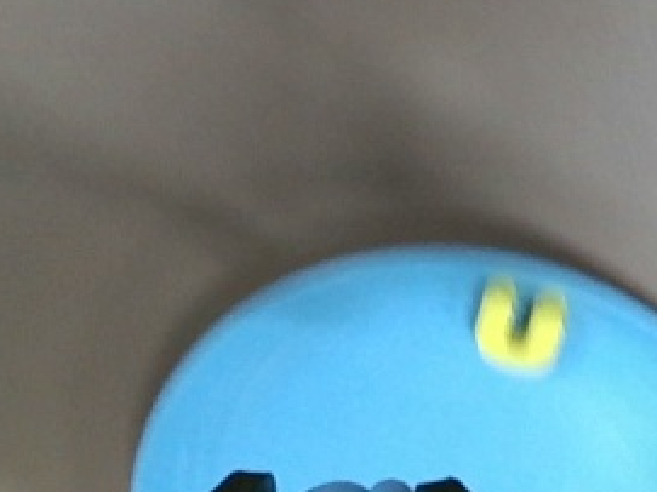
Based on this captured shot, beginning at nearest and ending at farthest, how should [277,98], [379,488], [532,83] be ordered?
[379,488]
[532,83]
[277,98]

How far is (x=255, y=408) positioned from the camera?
0.290 m

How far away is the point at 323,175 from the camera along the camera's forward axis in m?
0.273

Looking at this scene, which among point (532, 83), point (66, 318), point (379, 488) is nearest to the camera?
point (379, 488)

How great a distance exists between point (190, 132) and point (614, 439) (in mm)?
152

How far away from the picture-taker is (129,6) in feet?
0.895

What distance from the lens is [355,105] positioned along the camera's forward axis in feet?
0.868

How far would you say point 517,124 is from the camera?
0.254 metres

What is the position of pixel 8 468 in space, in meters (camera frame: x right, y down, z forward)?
(-0.107, 0.074, 0.333)

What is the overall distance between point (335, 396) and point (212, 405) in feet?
0.122

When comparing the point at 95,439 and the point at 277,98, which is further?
the point at 95,439

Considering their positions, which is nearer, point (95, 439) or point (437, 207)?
point (437, 207)

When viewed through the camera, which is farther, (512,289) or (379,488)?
(512,289)

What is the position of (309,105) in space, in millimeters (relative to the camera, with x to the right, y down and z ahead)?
(-5, -40, 268)

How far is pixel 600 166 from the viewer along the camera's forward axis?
9.90 inches

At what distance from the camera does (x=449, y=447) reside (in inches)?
11.12

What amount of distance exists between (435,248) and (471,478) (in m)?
0.071

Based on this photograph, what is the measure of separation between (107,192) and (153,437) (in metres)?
0.075

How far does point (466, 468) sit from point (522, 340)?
47 millimetres

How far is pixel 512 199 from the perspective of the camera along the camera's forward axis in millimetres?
261

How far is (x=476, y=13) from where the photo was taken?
24.8 centimetres

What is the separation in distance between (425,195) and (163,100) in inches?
3.23

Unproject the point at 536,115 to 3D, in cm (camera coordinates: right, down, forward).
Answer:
(5.7, -3.6, 25.2)
